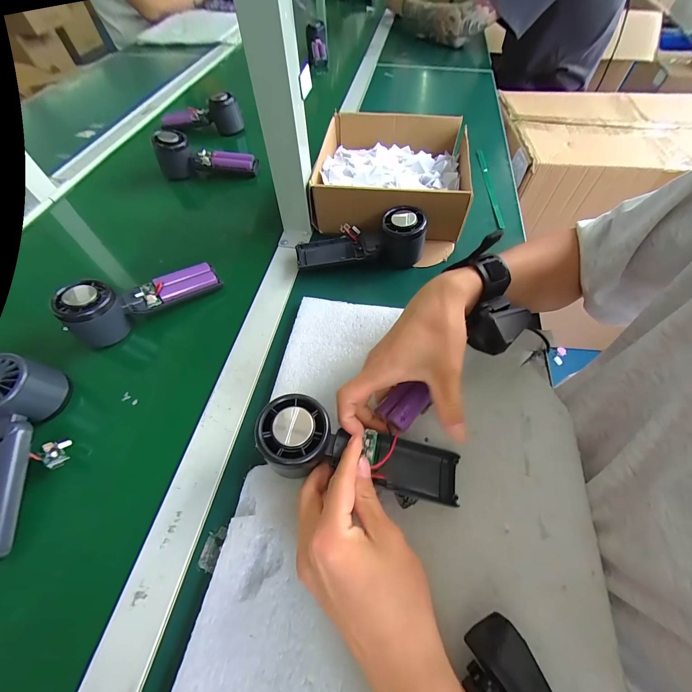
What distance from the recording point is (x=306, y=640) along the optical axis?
208 millimetres

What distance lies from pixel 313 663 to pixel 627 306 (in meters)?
0.403

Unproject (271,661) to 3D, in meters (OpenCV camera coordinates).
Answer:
(-0.049, 0.206, 0.202)

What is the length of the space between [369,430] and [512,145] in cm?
93.2

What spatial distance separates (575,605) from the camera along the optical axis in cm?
21.6

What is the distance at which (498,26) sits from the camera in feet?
3.074

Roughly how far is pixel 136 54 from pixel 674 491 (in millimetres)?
1623

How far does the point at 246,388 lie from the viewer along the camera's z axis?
0.318 m

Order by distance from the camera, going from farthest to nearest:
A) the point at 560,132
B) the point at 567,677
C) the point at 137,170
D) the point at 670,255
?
1. the point at 560,132
2. the point at 137,170
3. the point at 670,255
4. the point at 567,677

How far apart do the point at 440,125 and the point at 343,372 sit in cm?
45.5

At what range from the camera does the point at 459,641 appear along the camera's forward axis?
0.204 meters

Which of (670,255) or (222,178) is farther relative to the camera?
(222,178)

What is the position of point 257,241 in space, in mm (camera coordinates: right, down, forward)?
(-189, -223, 658)

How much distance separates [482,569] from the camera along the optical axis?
9.03 inches

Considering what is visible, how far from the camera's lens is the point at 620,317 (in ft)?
1.034

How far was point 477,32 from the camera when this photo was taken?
2.937ft

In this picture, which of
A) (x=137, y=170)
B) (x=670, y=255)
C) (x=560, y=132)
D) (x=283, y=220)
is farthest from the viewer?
(x=560, y=132)

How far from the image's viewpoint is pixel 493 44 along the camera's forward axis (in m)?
1.025

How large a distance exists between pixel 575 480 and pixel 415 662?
0.191m

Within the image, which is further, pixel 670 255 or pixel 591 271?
pixel 591 271

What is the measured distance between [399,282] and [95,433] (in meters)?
0.412

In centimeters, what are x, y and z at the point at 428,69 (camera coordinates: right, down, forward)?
(22.1, -74.6, 83.2)

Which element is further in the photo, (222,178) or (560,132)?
(560,132)
